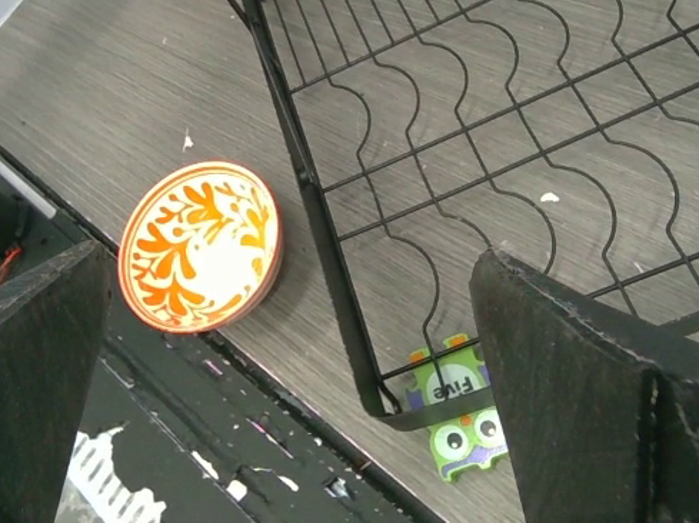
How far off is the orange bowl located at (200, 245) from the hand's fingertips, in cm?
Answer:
Something like 30.0 centimetres.
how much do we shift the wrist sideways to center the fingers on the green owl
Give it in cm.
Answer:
I'd say 9.1 centimetres to the right.
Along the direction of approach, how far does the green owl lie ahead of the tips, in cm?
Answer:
About 2.6 centimetres, forward only.
